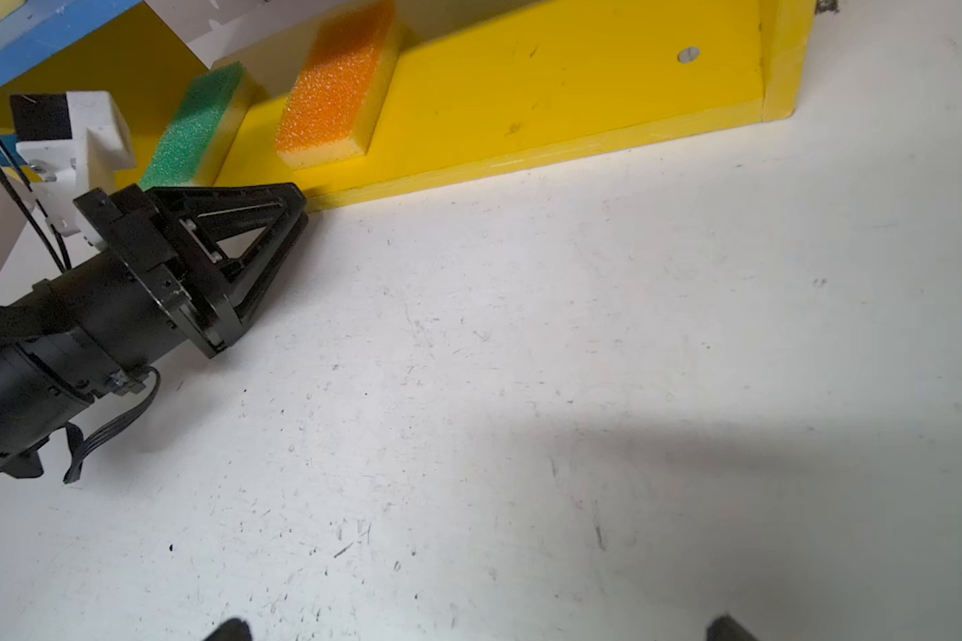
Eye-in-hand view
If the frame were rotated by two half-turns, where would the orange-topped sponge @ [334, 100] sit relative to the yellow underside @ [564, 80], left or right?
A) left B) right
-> A
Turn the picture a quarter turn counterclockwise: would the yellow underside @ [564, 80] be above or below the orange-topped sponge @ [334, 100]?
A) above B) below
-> A
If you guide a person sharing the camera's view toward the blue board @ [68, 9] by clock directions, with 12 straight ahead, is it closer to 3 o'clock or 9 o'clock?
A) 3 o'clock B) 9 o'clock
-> B
